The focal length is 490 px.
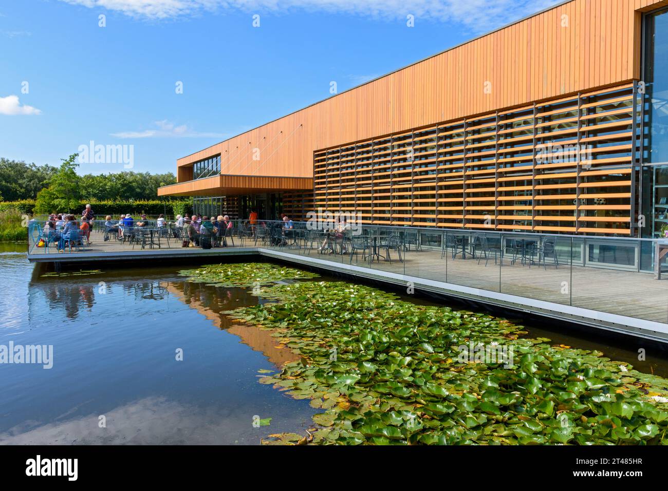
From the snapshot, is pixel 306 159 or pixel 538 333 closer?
pixel 538 333

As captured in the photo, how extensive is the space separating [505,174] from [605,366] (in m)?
8.99

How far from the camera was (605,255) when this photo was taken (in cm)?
777

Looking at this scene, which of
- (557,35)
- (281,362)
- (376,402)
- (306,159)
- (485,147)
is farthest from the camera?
(306,159)

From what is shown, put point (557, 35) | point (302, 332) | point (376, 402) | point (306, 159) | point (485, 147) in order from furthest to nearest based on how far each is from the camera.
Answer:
1. point (306, 159)
2. point (485, 147)
3. point (557, 35)
4. point (302, 332)
5. point (376, 402)

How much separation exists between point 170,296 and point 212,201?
28.1 meters

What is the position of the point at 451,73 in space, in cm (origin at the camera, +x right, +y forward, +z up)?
(386, 1619, 564)

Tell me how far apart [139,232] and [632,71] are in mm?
15599

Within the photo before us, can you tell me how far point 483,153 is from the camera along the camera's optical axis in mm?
15016

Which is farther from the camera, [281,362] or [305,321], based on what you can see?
[305,321]

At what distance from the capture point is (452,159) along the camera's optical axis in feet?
53.1

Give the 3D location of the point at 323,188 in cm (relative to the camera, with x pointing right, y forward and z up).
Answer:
(-51, 2416, 277)

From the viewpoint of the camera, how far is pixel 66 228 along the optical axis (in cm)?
1664

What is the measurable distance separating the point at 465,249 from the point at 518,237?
3.69 ft

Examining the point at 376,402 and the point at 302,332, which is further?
the point at 302,332

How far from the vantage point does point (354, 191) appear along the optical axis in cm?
2172

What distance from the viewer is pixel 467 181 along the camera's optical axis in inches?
612

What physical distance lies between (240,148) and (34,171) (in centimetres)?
6019

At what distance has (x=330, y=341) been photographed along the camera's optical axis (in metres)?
7.41

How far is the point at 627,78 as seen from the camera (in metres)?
11.1

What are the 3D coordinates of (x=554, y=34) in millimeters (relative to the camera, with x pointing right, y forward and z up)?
(5714, 12828, 5474)

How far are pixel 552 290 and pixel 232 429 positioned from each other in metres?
5.74
